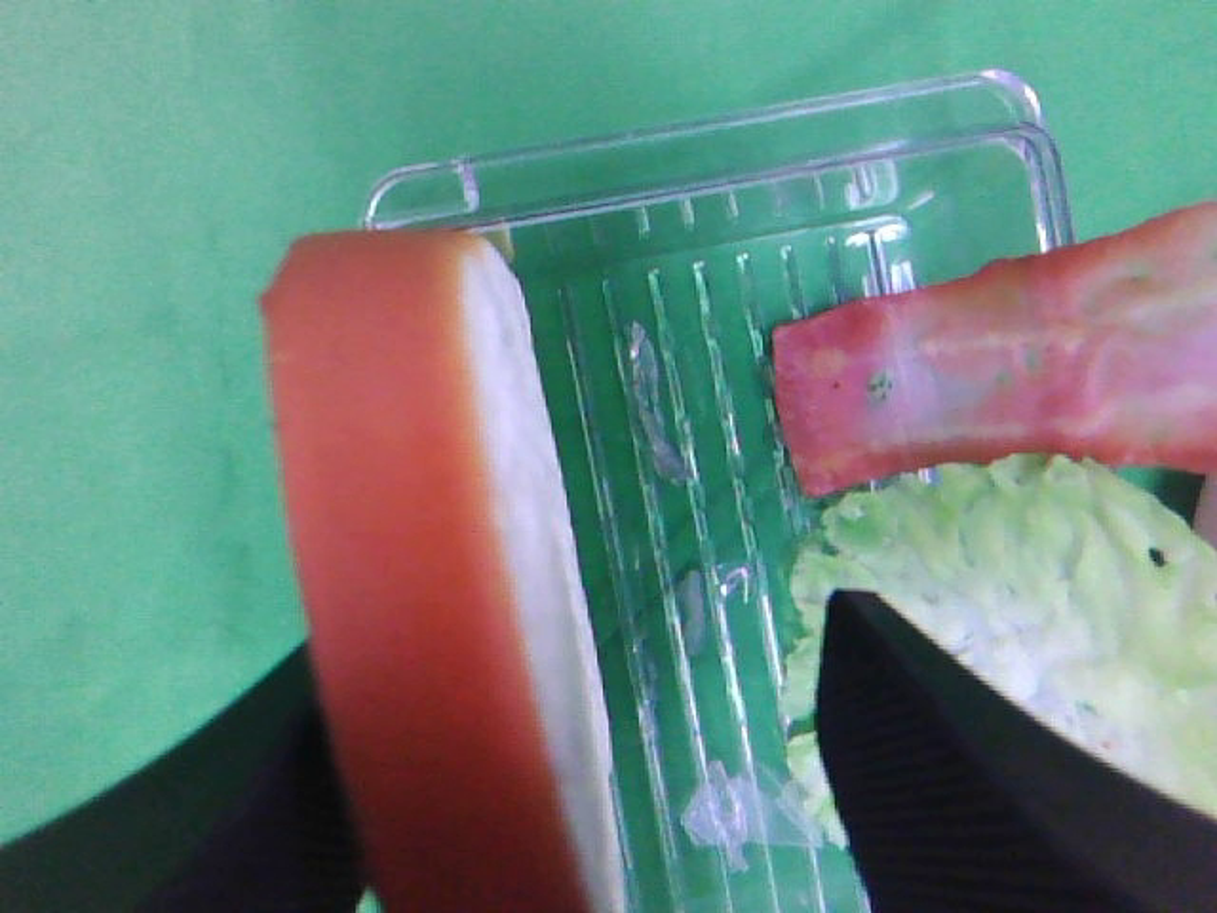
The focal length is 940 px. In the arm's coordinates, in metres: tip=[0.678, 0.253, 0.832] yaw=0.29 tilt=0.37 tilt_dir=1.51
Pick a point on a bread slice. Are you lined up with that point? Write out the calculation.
Bread slice: pixel (453, 655)
Where the gripper would land: (539, 541)
Gap right in the picture: about -0.019 m
Gap up in the picture: about 0.014 m (measured parallel to the ground, though from here the point appears below the landing spot)
Picture right, in the arm's axes = (cos(yaw), sin(yaw)) = (cos(0.29), sin(0.29)) = (0.958, 0.286)
Picture up, in the arm's axes = (-sin(yaw), cos(yaw)) = (-0.286, 0.958)
Move = gap right * picture right + gap up * picture up = -0.019 * (0.958, 0.286) + 0.014 * (-0.286, 0.958) = (-0.022, 0.008) m
New position = tip + move = (0.678, 0.253) + (-0.022, 0.008) = (0.656, 0.261) m
Distance to move = sqrt((-0.022)^2 + 0.008^2) = 0.023 m
Lined up (within 0.02 m)? 0.023 >= 0.02, so no
